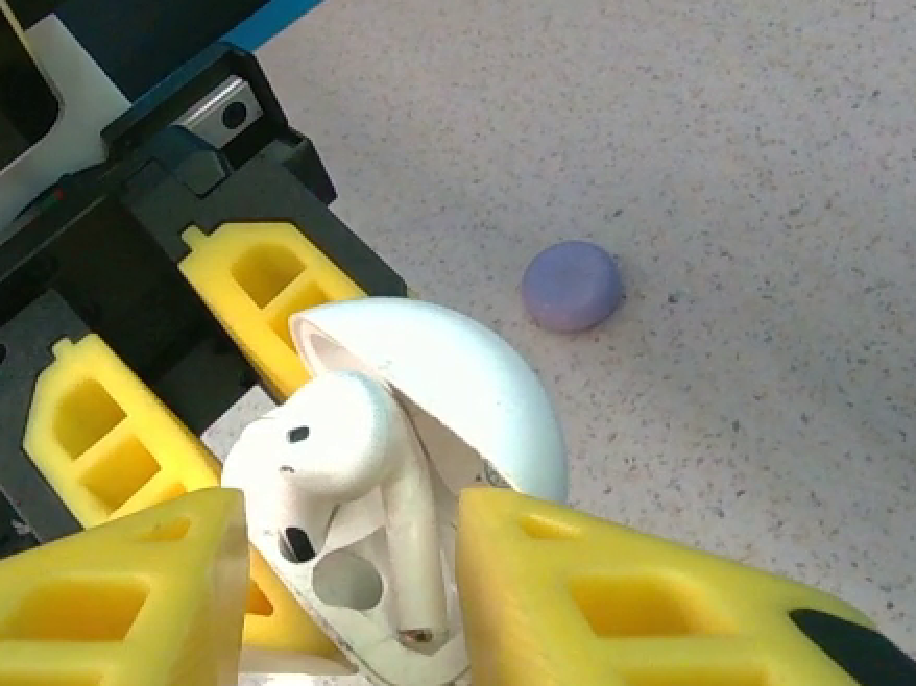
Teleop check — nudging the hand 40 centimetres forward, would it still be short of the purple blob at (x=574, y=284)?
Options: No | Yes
No
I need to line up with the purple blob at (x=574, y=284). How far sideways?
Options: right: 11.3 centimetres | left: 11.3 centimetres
right: 11.3 centimetres
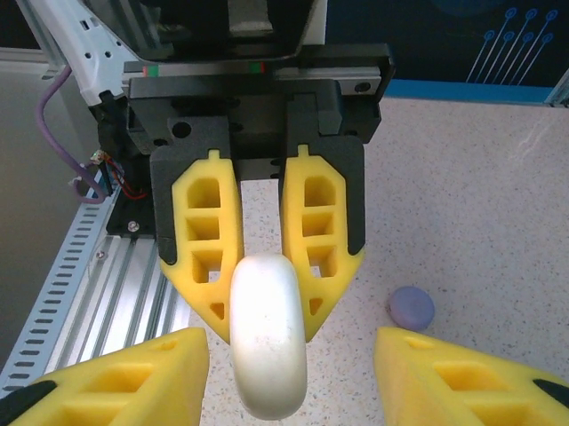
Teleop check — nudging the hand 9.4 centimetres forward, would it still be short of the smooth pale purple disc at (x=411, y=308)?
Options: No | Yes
Yes
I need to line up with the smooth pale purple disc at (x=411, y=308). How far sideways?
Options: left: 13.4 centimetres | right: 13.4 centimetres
right: 13.4 centimetres
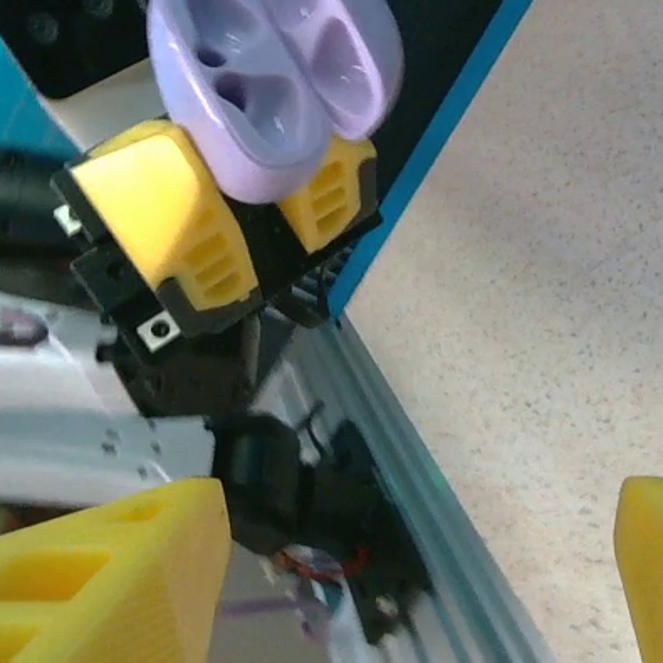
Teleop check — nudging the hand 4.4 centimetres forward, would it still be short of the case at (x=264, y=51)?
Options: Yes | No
Yes
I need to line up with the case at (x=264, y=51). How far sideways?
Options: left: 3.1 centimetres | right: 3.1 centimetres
left: 3.1 centimetres
